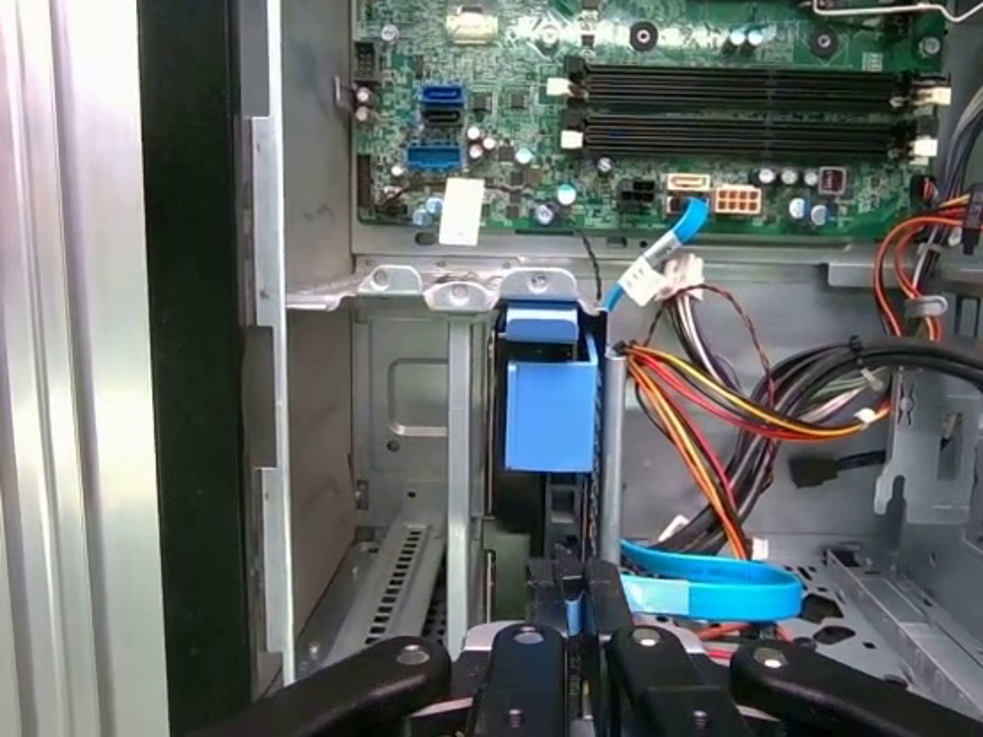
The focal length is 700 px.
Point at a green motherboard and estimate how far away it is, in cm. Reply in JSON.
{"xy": [608, 54], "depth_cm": 29.0}
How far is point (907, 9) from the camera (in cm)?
27.6
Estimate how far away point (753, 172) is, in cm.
28.8
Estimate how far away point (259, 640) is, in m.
0.159
